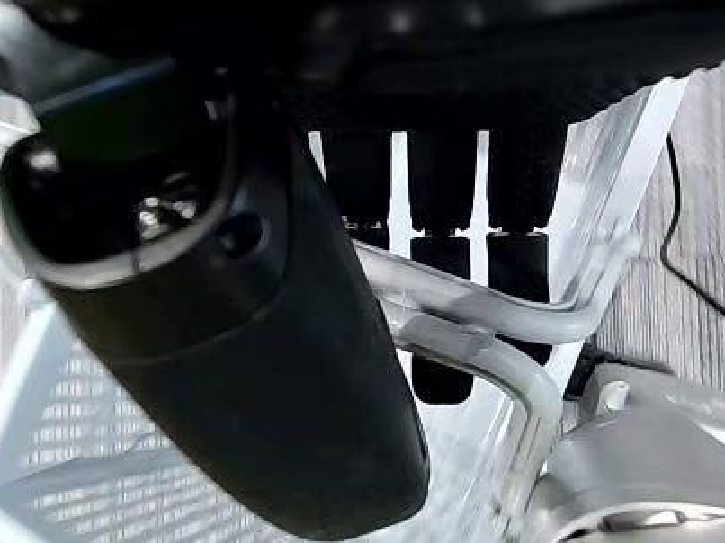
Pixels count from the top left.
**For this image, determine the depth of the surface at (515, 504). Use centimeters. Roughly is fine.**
Approximately 16 centimeters.

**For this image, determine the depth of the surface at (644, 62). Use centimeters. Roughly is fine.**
Approximately 6 centimeters.

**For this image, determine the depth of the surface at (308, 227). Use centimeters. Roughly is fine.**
Approximately 6 centimeters.

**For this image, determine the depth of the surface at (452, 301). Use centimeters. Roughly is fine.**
Approximately 11 centimeters.

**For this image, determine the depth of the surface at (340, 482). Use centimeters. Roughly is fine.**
Approximately 8 centimeters.

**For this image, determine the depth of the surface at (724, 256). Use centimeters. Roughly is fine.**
Approximately 55 centimeters.

